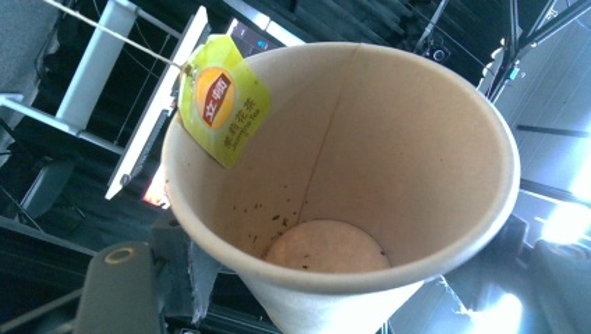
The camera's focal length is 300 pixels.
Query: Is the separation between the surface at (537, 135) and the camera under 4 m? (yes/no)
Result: Yes.
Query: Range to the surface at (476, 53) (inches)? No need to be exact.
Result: Around 90 in.
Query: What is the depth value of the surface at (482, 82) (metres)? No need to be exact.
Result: Around 2.35 m.
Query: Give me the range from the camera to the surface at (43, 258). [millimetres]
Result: Around 920 mm.
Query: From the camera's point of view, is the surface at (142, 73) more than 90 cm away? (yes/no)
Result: Yes.
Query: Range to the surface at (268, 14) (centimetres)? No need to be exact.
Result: Around 169 cm.
